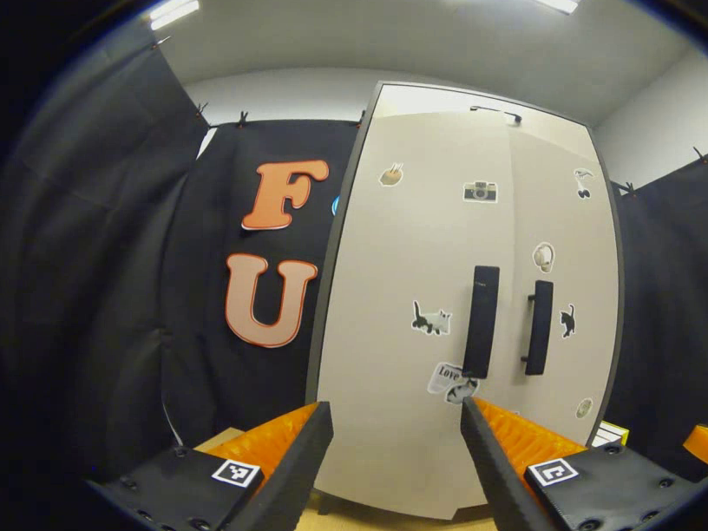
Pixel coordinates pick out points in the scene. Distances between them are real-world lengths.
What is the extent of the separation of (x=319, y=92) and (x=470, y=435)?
5.129 ft

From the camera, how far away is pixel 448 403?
28.1 cm

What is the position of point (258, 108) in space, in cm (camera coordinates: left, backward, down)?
(51.2, -112.5, -88.1)

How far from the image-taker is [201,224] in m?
0.922

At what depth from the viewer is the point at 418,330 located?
0.314 meters

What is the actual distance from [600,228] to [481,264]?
25.4cm

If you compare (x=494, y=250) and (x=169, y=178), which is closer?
(x=494, y=250)

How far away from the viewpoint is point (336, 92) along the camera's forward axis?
1.168 m

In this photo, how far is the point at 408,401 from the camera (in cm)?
29.3

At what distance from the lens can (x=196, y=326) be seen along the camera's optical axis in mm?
871

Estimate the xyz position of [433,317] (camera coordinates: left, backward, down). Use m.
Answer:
(-0.093, -0.314, 0.071)

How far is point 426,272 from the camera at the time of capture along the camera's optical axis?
1.088 feet

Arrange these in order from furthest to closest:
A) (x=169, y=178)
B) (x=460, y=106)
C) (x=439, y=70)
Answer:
(x=439, y=70) > (x=169, y=178) > (x=460, y=106)

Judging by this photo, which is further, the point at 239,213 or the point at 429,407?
the point at 239,213

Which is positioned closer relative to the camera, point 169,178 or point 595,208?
point 595,208

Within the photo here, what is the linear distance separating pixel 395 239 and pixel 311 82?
1.443 metres

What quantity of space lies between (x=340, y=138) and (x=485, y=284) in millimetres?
968

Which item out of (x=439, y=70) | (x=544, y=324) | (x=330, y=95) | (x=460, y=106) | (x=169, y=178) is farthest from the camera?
(x=439, y=70)

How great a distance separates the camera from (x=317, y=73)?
126.1cm

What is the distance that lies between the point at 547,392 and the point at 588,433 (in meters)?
0.153

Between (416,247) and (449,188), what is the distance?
4.38 inches

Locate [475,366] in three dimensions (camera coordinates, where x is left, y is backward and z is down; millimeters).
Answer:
(-130, -262, 125)

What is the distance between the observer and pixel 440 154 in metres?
0.382
